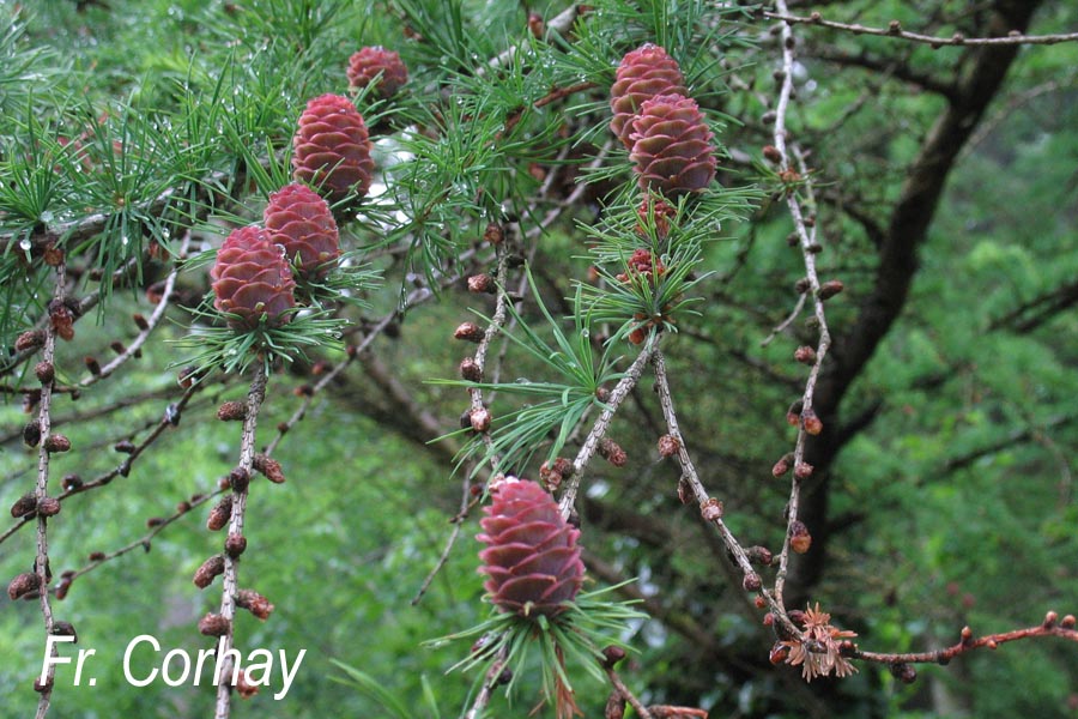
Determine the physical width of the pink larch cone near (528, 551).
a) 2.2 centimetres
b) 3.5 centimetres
a
